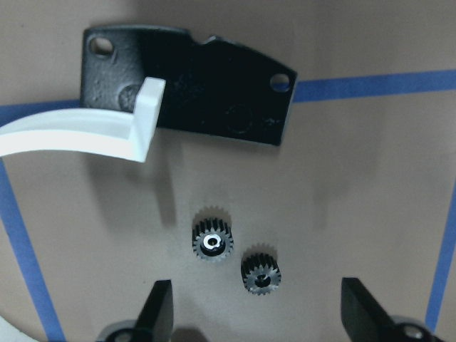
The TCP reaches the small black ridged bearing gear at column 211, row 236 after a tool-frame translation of 2 cm to the left, 2 cm up and 3 cm forward.
